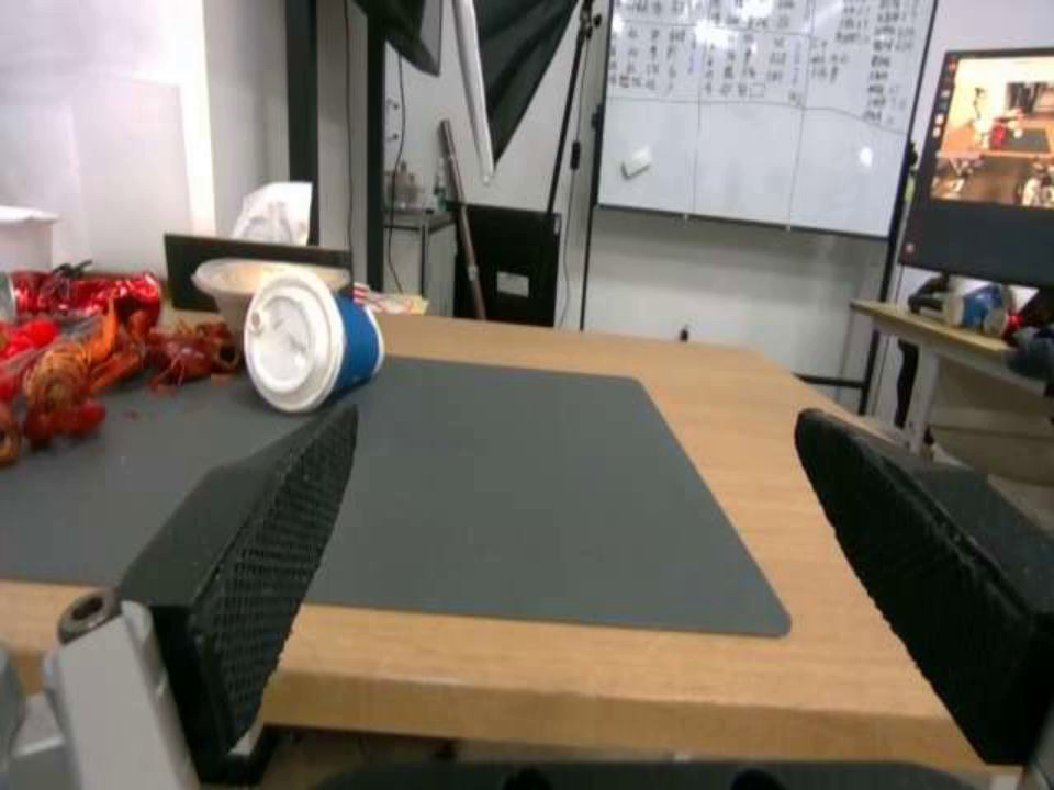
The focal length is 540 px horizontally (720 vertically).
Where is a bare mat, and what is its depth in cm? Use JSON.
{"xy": [493, 494], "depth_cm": 35.6}
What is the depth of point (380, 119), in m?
1.399
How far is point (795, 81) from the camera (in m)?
2.431
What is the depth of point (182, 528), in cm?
7.3
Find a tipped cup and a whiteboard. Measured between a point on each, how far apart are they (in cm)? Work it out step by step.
Tipped cup: at (313, 343), depth ≈ 42.7 cm
Whiteboard: at (757, 110), depth ≈ 245.5 cm
Difference across the image ≈ 157.6 cm
Depth difference = 245.5 - 42.7 = 202.8 cm
Straight-line distance = √(difference across the image² + depth difference²) = √(157.6² + 202.8²) = 256.8 cm
